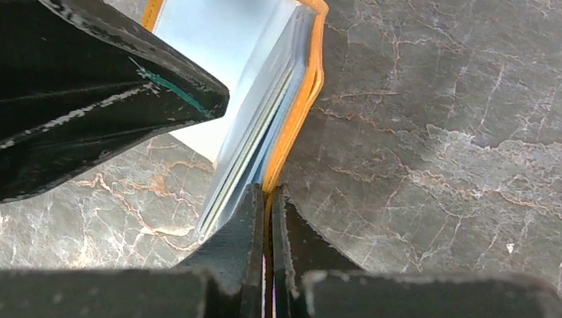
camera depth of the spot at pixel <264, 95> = 14.6 cm
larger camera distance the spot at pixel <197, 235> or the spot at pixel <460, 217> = the spot at pixel <197, 235>
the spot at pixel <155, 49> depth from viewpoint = 11.7 cm
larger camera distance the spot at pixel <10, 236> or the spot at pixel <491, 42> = the spot at pixel <10, 236>
